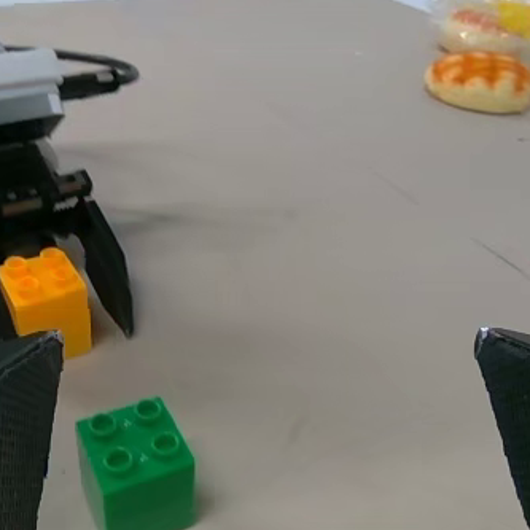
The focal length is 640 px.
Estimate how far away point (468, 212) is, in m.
0.398
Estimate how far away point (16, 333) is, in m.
0.266
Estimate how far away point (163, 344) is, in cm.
28.4
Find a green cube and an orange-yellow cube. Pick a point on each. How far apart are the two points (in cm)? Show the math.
Green cube: pixel (139, 467), depth: about 18.9 cm
Orange-yellow cube: pixel (43, 287), depth: about 25.6 cm
Offset in the image plane: about 7.0 cm
Depth offset = 25.6 - 18.9 = 6.7 cm
Straight-line distance = sqrt(offset in the image plane^2 + depth offset^2) = sqrt(7.0^2 + 6.7^2) = 9.7 cm
